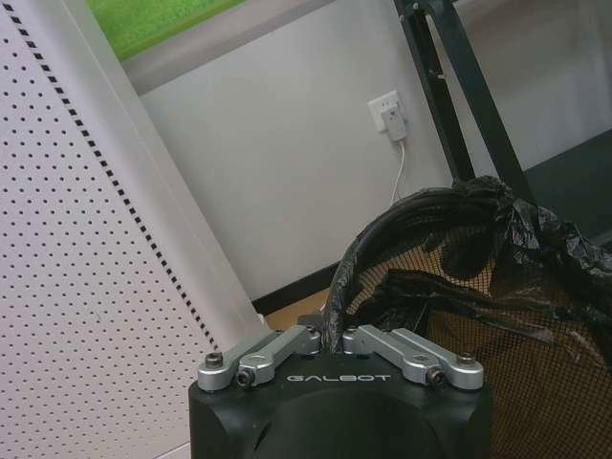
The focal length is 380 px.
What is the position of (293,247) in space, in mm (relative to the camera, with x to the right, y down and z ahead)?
(-42, 29, 1092)

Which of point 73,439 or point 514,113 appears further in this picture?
point 514,113

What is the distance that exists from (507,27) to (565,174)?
1.372 feet

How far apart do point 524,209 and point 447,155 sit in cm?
73.0

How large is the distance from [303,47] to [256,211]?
0.444 meters

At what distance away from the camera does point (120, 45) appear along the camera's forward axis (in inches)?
35.38

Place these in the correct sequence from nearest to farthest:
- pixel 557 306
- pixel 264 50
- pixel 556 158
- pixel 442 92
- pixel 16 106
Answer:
pixel 557 306 < pixel 16 106 < pixel 442 92 < pixel 264 50 < pixel 556 158

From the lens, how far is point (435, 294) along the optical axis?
11.09 inches

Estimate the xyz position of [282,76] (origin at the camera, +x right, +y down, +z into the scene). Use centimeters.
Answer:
(-6.4, -41.1, 96.0)

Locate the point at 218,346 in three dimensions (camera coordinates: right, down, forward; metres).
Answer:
(-0.139, 0.171, 0.587)

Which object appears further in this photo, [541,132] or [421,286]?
[541,132]

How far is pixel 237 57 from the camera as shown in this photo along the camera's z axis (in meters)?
0.936

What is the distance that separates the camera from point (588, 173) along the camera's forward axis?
34.98 inches

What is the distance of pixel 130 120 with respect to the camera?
590mm

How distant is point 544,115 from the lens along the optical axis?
106.1 cm

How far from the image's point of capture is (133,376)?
566mm

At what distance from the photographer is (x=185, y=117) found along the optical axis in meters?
0.961

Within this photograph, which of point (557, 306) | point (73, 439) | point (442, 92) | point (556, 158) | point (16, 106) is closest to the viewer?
point (557, 306)

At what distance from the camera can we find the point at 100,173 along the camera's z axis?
48.7 centimetres

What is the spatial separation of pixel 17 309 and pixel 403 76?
963 millimetres

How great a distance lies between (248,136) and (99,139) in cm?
53.4

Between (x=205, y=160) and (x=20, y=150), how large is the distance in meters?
0.547

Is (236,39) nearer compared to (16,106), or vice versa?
(16,106)
